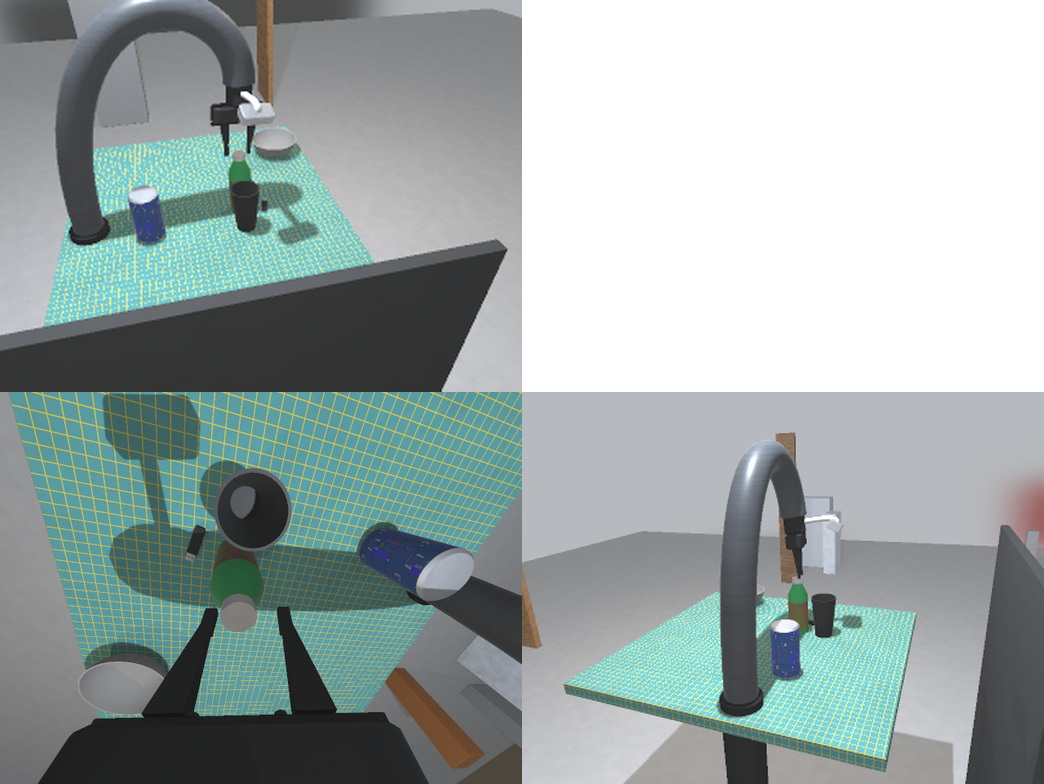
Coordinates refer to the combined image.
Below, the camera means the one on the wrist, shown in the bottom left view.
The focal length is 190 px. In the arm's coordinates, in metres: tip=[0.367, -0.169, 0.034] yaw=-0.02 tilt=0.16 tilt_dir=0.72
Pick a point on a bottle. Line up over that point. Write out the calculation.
Bottle: at (236, 587)
Where the gripper would land: (247, 606)
Offset right in the image ~ -0.008 m
Offset up in the image ~ 0.007 m
Image right, in the arm's axes = (cos(yaw), sin(yaw)) = (cos(-0.02), sin(-0.02)) = (1.000, -0.020)
Image up, in the arm's axes = (-sin(yaw), cos(yaw)) = (0.020, 1.000)
Move = offset right * image right + offset up * image up = -0.008 * (1.000, -0.020) + 0.007 * (0.020, 1.000) = (-0.008, 0.007) m
Goal = tip + move = (0.367, -0.169) + (-0.008, 0.007) = (0.359, -0.162) m
Length of the move = sqrt((-0.008)**2 + 0.007**2) = 0.011 m
Already lined up (within 0.02 m)? 0.011 < 0.02, so yes
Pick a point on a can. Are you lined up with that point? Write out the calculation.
Can: at (418, 562)
Where the gripper would land: (247, 606)
Offset right in the image ~ 0.198 m
Offset up in the image ~ 0.005 m
Image right, in the arm's axes = (cos(yaw), sin(yaw)) = (cos(-0.02), sin(-0.02)) = (1.000, -0.020)
Image up, in the arm's axes = (-sin(yaw), cos(yaw)) = (0.020, 1.000)
Move = offset right * image right + offset up * image up = 0.198 * (1.000, -0.020) + 0.005 * (0.020, 1.000) = (0.198, 0.001) m
Goal = tip + move = (0.367, -0.169) + (0.198, 0.001) = (0.565, -0.168) m
Length of the move = sqrt(0.198**2 + 0.001**2) = 0.198 m
Lined up (within 0.02 m)? 0.198 >= 0.02, so no
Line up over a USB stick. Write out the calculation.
USB stick: at (195, 542)
Where the gripper would land: (247, 606)
Offset right in the image ~ -0.062 m
Offset up in the image ~ 0.015 m
Image right, in the arm's axes = (cos(yaw), sin(yaw)) = (cos(-0.02), sin(-0.02)) = (1.000, -0.020)
Image up, in the arm's axes = (-sin(yaw), cos(yaw)) = (0.020, 1.000)
Move = offset right * image right + offset up * image up = -0.062 * (1.000, -0.020) + 0.015 * (0.020, 1.000) = (-0.062, 0.016) m
Goal = tip + move = (0.367, -0.169) + (-0.062, 0.016) = (0.305, -0.153) m
Length of the move = sqrt((-0.062)**2 + 0.016**2) = 0.064 m
Already lined up (within 0.02 m)? 0.064 >= 0.02, so no
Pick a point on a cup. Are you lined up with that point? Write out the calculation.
Cup: at (252, 510)
Where the gripper would land: (247, 606)
Offset right in the image ~ 0.021 m
Offset up in the image ~ 0.055 m
Image right, in the arm's axes = (cos(yaw), sin(yaw)) = (cos(-0.02), sin(-0.02)) = (1.000, -0.020)
Image up, in the arm's axes = (-sin(yaw), cos(yaw)) = (0.020, 1.000)
Move = offset right * image right + offset up * image up = 0.021 * (1.000, -0.020) + 0.055 * (0.020, 1.000) = (0.022, 0.055) m
Goal = tip + move = (0.367, -0.169) + (0.022, 0.055) = (0.389, -0.114) m
Length of the move = sqrt(0.022**2 + 0.055**2) = 0.059 m
Lined up (within 0.02 m)? 0.059 >= 0.02, so no
